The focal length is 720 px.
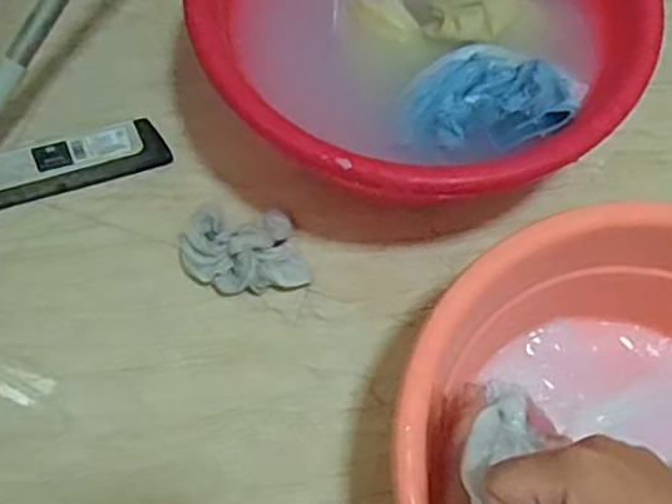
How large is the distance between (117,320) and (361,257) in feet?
0.675

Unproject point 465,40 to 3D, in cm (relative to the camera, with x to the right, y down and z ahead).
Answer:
(11.0, -17.8, 60.9)

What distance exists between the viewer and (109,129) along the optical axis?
0.619m

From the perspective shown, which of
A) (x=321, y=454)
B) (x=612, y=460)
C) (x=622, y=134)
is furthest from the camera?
(x=622, y=134)

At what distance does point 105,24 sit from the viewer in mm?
709

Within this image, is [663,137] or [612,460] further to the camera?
[663,137]

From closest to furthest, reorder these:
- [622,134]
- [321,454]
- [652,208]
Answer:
[652,208], [321,454], [622,134]

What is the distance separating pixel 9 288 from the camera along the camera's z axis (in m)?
0.593

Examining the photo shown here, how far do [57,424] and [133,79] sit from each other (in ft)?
1.048

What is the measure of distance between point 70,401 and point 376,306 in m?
0.250

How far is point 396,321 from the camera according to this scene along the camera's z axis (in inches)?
23.18

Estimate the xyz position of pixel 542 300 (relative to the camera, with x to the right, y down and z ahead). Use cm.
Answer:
(15.1, 3.5, 52.8)

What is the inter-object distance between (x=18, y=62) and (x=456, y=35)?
359 millimetres

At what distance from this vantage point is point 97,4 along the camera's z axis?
71.3 centimetres

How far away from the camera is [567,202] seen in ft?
2.066

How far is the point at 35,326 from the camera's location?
0.578 meters

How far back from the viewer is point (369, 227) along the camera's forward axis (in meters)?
0.621

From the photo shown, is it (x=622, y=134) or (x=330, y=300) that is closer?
(x=330, y=300)

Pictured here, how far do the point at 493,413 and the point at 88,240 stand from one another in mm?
366

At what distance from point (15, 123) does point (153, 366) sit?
264 millimetres

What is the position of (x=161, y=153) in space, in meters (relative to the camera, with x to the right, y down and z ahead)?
(-0.153, -0.086, 0.636)

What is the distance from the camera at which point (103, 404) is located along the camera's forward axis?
564 millimetres
